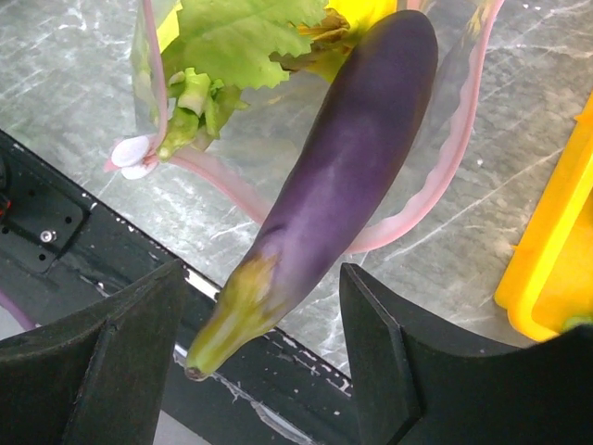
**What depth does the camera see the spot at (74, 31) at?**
348 millimetres

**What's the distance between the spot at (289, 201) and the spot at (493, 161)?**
275 millimetres

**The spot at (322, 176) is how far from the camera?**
160 millimetres

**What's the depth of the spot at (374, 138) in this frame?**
169 millimetres

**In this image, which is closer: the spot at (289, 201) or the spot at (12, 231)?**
the spot at (289, 201)

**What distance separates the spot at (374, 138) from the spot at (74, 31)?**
324 millimetres

